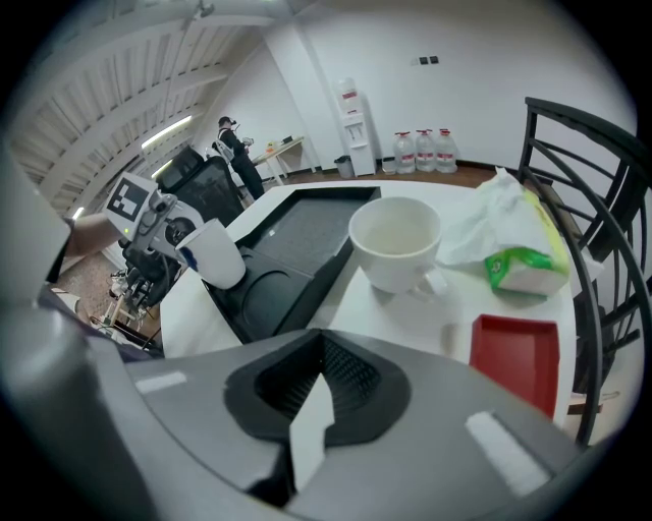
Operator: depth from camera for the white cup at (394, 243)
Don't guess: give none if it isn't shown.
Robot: About 0.189 m.
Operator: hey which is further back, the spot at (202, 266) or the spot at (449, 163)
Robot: The spot at (449, 163).
